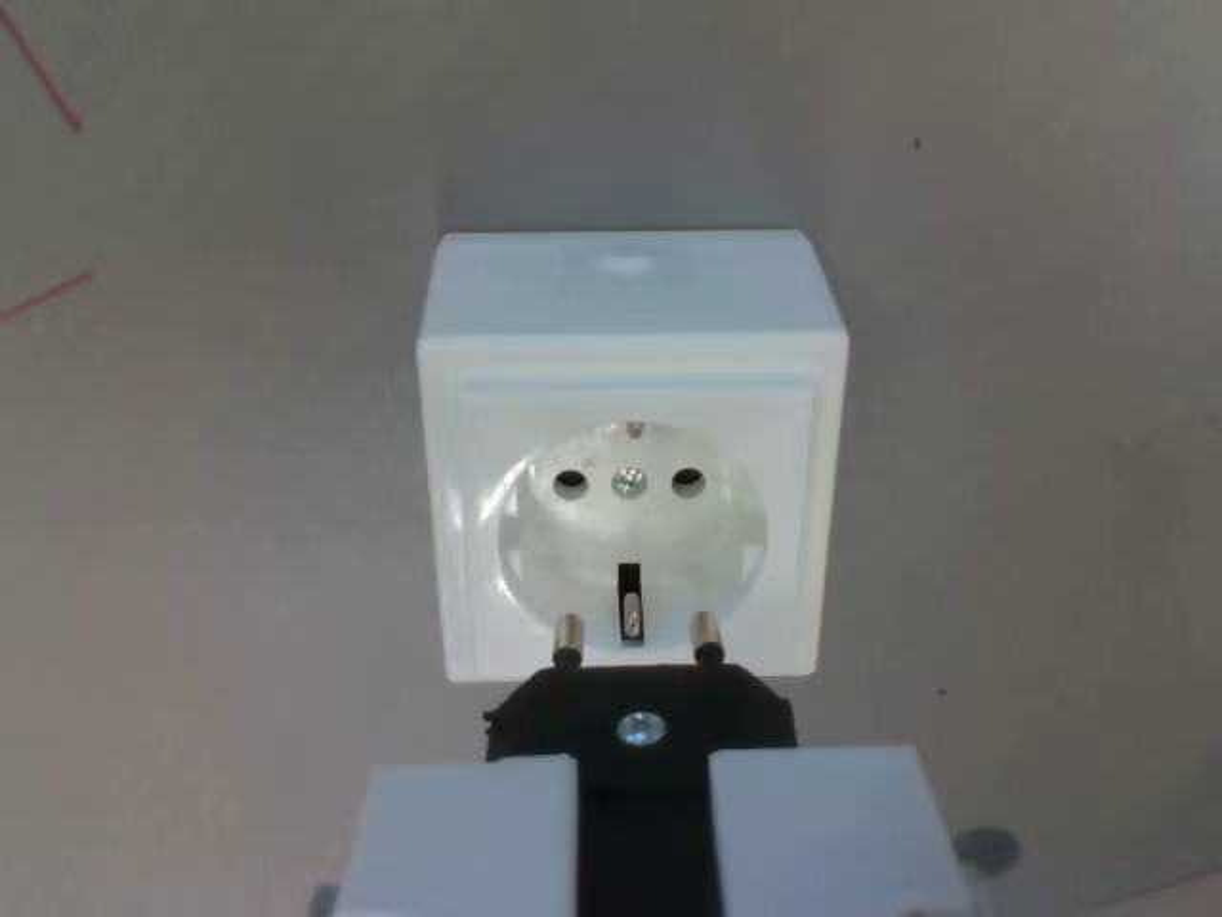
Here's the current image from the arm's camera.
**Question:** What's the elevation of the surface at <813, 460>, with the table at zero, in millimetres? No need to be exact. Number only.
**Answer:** 51

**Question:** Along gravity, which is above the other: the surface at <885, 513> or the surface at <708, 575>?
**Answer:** surface at <708, 575>

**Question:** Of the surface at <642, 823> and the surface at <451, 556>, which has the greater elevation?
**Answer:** surface at <642, 823>

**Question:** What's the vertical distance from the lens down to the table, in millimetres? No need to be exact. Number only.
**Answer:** 196

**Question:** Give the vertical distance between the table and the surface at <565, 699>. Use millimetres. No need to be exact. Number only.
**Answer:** 105

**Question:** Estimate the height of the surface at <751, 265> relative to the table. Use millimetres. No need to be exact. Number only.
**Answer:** 19

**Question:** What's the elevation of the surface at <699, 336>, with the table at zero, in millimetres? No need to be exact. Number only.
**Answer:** 47

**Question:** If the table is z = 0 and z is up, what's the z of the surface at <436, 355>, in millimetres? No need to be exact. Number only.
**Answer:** 48

